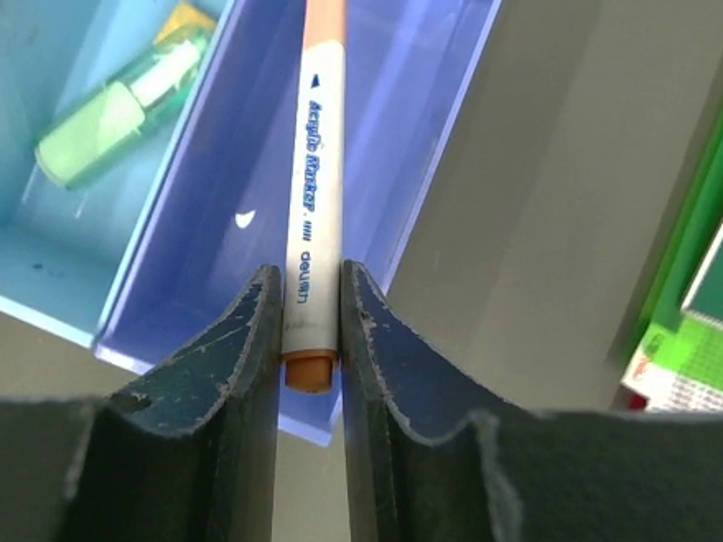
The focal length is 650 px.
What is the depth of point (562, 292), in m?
0.261
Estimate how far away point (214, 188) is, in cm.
25.9
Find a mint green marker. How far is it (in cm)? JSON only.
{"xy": [144, 98], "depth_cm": 24.2}
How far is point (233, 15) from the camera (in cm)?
19.3
